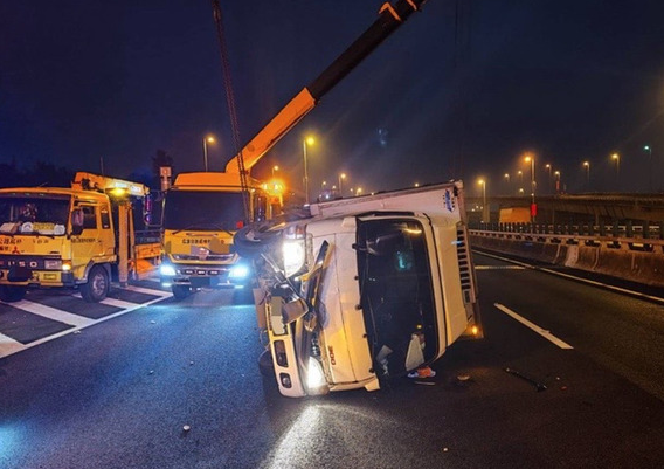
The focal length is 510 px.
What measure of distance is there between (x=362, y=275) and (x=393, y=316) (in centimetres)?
80

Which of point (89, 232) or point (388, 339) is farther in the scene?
point (89, 232)

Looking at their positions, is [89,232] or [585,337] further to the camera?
[89,232]

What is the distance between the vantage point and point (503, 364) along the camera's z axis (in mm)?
6394

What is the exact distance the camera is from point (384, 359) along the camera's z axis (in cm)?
531

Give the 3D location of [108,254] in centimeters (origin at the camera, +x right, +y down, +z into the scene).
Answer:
(-556, 50, 1290)

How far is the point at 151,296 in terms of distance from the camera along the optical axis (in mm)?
13255

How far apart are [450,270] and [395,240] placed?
75cm

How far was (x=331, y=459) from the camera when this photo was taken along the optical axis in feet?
13.1

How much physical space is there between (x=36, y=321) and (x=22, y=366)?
358cm

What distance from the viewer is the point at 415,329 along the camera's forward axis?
220 inches

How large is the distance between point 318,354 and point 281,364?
39cm

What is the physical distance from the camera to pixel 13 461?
4.11m

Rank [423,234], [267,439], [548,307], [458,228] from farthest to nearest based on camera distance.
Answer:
[548,307] > [458,228] > [423,234] > [267,439]

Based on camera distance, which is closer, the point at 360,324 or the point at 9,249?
the point at 360,324

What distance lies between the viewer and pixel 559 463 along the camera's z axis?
3.77 m

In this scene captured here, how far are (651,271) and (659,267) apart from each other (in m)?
0.35

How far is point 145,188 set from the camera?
16.0 m

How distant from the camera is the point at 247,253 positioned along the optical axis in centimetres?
812

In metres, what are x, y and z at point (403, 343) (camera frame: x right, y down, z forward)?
(0.78, 1.17, 5.48)

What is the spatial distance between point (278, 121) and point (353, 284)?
10.9 m

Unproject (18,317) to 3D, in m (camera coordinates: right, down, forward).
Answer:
(-6.25, 1.66, 10.38)

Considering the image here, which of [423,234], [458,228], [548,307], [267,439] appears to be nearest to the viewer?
[267,439]
